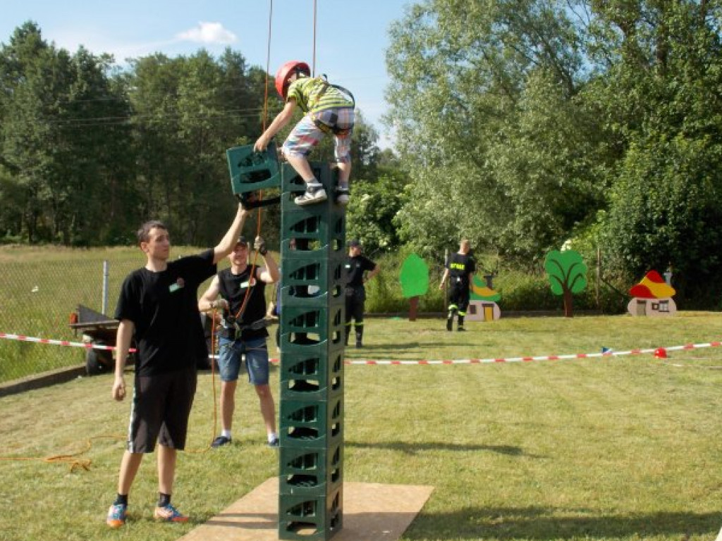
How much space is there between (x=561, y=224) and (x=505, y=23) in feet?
23.9

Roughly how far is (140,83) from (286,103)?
69.4 meters

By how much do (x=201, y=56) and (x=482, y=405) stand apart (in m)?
66.1

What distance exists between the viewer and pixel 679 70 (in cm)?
2612

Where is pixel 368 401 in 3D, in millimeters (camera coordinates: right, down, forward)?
(86, 1522, 9508)

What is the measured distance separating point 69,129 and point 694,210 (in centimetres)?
4654

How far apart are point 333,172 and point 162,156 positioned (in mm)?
61876

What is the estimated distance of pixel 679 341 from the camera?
15.9 meters

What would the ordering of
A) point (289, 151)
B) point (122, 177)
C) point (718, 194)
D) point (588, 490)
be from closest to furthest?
point (289, 151) < point (588, 490) < point (718, 194) < point (122, 177)

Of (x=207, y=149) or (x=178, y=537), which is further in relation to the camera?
(x=207, y=149)

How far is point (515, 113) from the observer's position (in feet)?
92.2

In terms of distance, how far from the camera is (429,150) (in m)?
30.2

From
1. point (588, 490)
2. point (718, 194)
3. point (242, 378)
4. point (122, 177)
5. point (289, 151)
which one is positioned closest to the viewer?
point (289, 151)

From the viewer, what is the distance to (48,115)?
57625mm

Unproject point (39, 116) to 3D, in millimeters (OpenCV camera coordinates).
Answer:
(-22589, -10812, 57344)

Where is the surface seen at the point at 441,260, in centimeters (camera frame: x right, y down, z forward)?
(293, -37, 2970)

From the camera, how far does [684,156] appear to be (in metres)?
24.0

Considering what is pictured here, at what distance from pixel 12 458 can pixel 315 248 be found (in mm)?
3767

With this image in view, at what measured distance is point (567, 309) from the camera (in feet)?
69.9

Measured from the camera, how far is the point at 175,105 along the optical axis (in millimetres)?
66688

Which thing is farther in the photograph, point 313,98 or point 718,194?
point 718,194

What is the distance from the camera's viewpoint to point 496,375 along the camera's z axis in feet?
37.5

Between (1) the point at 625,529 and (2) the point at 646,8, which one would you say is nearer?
(1) the point at 625,529
